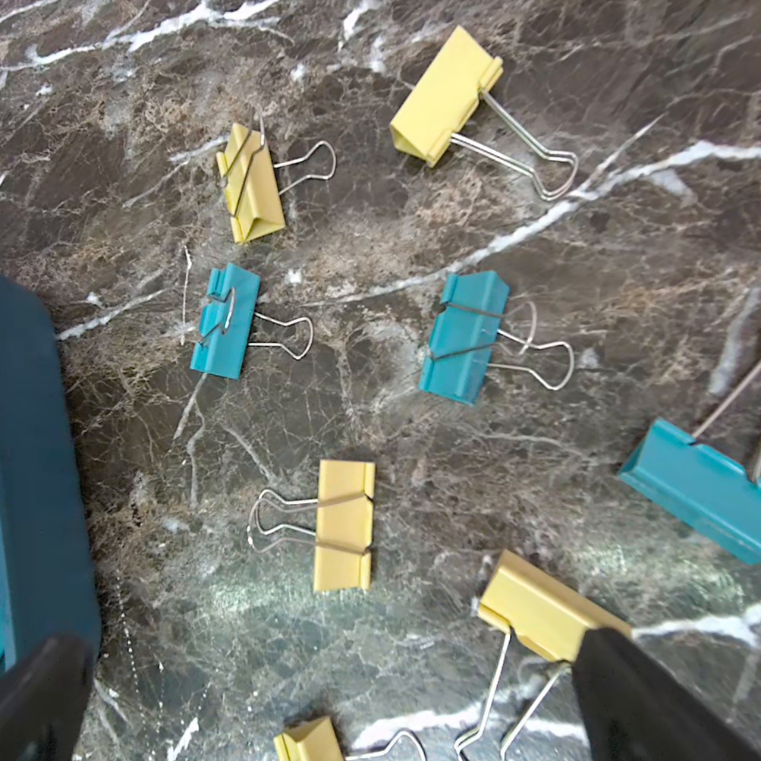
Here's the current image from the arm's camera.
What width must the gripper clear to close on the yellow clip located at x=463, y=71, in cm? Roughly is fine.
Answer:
About 3 cm.
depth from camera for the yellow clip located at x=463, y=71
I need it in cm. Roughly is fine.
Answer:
Somewhere near 23 cm.
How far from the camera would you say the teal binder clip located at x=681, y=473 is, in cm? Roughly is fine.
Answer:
19 cm from the camera.
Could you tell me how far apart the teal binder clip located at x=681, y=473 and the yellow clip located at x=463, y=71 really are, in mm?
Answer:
I'd say 181 mm.
